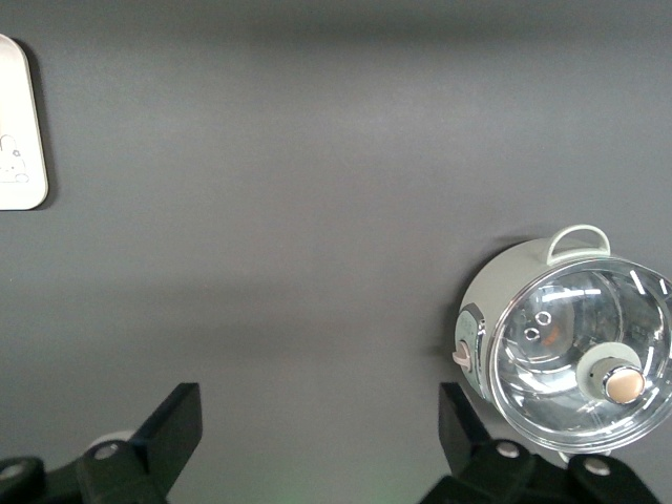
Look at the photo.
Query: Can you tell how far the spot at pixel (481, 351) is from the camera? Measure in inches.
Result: The camera is separated from the spot at pixel (481, 351) by 19.1 in.
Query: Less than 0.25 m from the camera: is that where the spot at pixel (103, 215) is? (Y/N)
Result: N.
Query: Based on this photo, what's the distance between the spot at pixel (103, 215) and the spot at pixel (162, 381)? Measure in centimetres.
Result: The actual distance between the spot at pixel (103, 215) and the spot at pixel (162, 381) is close to 26.0 cm.
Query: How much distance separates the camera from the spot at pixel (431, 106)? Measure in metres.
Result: The estimated depth of the spot at pixel (431, 106) from the camera is 0.539 m.
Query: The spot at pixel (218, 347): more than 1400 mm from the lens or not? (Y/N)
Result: N.
